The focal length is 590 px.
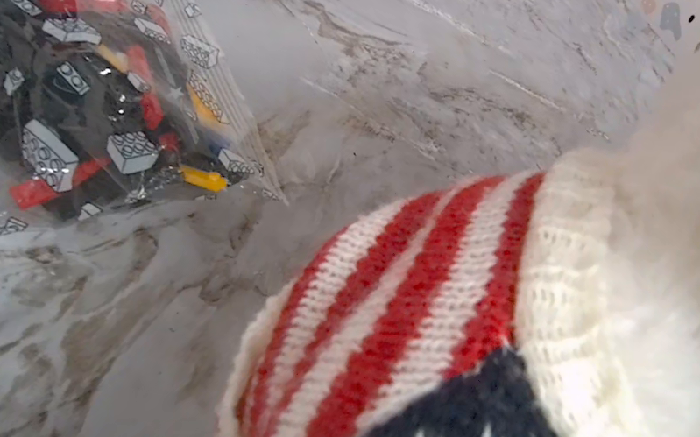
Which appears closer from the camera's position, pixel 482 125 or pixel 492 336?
pixel 492 336

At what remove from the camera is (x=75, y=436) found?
19.4cm

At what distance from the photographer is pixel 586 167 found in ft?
0.33

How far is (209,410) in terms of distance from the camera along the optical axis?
21.5 centimetres

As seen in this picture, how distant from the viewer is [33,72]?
0.22m

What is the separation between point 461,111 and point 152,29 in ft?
0.66

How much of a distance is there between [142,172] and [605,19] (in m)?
0.51

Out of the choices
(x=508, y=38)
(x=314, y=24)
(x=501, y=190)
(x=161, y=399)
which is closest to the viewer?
(x=501, y=190)

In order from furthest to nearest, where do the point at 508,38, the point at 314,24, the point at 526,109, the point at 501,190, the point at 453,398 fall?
the point at 508,38
the point at 526,109
the point at 314,24
the point at 501,190
the point at 453,398

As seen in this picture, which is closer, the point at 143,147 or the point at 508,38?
the point at 143,147

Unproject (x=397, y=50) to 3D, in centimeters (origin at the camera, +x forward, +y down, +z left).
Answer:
(39.4, -10.1, -3.2)

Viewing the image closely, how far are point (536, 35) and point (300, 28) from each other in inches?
8.98

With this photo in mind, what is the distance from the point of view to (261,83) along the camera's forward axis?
0.32 meters

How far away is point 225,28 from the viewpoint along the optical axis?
337 mm

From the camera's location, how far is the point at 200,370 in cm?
22.3

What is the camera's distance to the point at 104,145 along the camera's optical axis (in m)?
0.22

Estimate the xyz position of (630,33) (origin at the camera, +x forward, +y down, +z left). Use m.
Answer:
(0.584, -0.169, -0.280)

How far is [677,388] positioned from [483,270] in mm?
31

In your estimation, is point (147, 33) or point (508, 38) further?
point (508, 38)

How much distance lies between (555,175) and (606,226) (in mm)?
14

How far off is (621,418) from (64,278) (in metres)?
0.20

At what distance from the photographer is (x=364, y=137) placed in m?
0.33

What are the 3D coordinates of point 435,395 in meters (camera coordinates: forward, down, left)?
(0.078, 0.023, -0.012)
